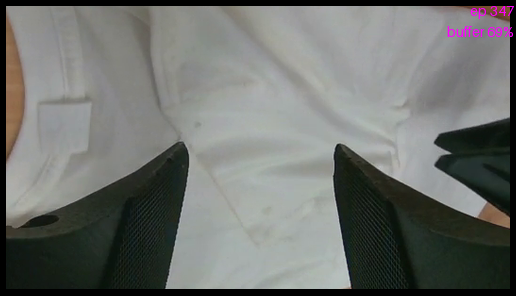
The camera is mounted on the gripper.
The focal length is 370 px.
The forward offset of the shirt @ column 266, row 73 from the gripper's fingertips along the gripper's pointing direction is 108 mm.
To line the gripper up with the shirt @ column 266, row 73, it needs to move 3 mm to the right.
